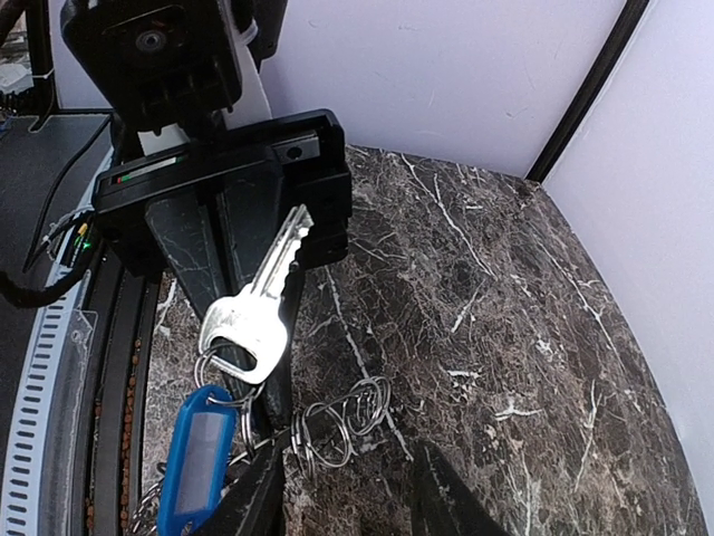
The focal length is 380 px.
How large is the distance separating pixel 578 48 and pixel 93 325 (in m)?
0.899

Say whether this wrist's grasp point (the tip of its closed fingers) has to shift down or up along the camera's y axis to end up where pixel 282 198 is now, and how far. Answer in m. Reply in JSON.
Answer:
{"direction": "up", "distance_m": 0.074}

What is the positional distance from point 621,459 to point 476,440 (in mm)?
232

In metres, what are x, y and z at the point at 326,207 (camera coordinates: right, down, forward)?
(-0.008, -0.026, 0.157)

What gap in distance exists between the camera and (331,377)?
35.0 cm

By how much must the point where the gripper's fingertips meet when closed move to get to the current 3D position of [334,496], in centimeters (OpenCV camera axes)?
(-1.0, 13.5, 18.4)

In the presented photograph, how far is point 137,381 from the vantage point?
29.3cm

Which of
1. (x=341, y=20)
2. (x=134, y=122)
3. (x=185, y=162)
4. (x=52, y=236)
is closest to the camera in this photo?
(x=134, y=122)

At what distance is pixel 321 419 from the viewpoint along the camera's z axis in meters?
0.320

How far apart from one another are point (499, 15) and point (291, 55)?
36.5 cm

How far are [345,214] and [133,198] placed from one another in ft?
0.287

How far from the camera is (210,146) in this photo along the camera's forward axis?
12.8cm

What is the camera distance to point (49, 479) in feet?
0.686

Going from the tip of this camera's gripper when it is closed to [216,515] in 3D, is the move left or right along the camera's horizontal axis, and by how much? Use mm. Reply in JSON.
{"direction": "left", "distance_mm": 25}

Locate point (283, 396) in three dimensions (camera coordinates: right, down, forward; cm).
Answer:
(-1.8, 3.7, 10.5)

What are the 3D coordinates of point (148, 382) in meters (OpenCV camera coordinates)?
(-0.173, 0.099, 0.295)

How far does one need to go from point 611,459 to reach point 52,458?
590 millimetres

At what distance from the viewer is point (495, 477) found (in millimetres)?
318

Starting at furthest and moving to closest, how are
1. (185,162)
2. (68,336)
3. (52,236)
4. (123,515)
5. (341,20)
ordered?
(341,20), (52,236), (68,336), (123,515), (185,162)

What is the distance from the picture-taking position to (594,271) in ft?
1.969

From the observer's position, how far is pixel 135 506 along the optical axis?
0.739ft

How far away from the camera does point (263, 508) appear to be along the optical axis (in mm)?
73

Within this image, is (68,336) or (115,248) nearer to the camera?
(115,248)

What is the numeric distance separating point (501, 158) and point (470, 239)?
1.129ft

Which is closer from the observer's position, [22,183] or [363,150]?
[22,183]

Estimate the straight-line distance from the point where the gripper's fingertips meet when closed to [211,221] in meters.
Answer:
0.085
